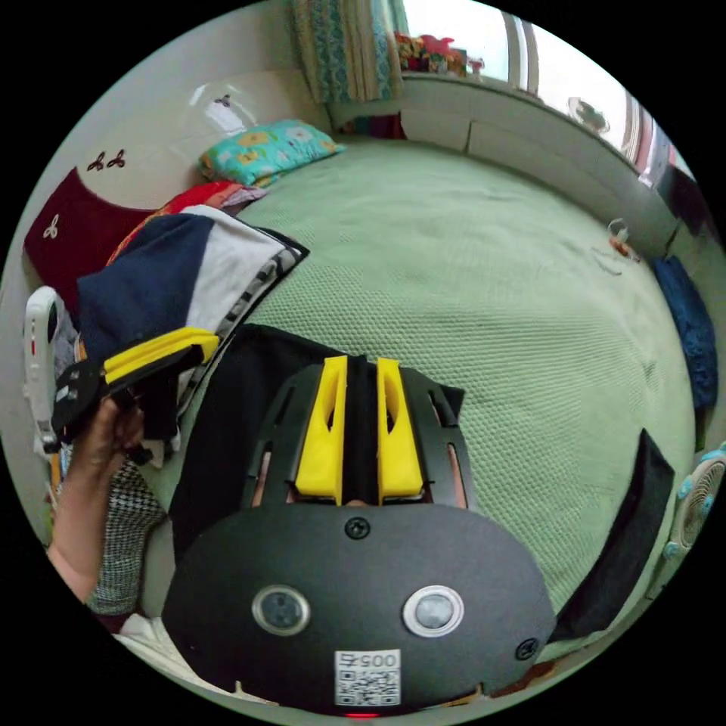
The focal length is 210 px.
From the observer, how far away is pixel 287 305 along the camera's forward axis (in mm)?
279

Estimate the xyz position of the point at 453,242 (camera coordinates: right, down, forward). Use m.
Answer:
(0.156, -0.216, 0.313)

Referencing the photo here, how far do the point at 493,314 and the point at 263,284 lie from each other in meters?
0.325

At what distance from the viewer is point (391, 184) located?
0.441m

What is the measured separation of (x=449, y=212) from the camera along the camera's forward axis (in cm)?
36.2

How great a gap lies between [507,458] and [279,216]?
0.626 meters

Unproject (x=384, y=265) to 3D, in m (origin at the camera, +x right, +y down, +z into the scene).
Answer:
(0.030, -0.151, 0.296)

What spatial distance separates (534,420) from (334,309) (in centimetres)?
28.3

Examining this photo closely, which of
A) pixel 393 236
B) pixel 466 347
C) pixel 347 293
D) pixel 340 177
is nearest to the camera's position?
pixel 466 347

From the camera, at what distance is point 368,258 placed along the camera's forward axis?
304 millimetres

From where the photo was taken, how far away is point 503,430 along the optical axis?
19.6cm

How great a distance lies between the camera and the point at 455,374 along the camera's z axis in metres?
0.224

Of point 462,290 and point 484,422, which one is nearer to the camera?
point 484,422

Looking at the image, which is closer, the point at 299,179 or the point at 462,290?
the point at 462,290

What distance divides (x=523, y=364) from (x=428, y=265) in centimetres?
19.6

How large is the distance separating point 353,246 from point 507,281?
25.7 centimetres

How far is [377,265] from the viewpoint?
29.7 cm

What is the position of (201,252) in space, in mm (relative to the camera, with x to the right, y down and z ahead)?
(-238, -165, 227)

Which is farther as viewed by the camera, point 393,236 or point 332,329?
point 393,236

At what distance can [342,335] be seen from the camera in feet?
0.834

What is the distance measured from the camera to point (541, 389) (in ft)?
0.673

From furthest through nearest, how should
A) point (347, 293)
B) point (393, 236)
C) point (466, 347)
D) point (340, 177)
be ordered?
1. point (340, 177)
2. point (393, 236)
3. point (347, 293)
4. point (466, 347)

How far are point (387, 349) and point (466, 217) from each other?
1.226ft
